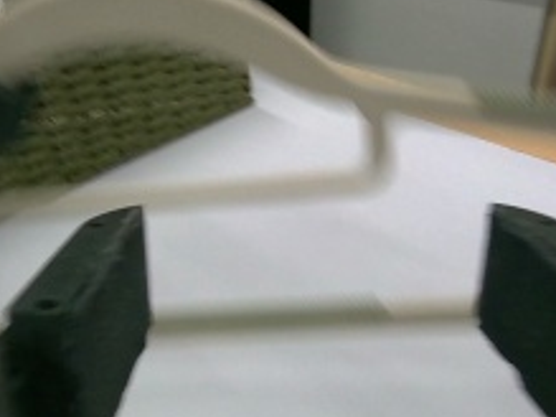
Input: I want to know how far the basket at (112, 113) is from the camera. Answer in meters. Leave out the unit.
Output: 0.413
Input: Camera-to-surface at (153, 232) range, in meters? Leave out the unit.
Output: 0.367
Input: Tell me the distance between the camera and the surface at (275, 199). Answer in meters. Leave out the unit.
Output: 0.380
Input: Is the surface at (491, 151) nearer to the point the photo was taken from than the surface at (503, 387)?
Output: no
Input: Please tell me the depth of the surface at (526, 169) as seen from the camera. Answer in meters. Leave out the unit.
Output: 0.402
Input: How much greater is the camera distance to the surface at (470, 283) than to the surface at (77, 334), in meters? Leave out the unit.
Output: 0.235
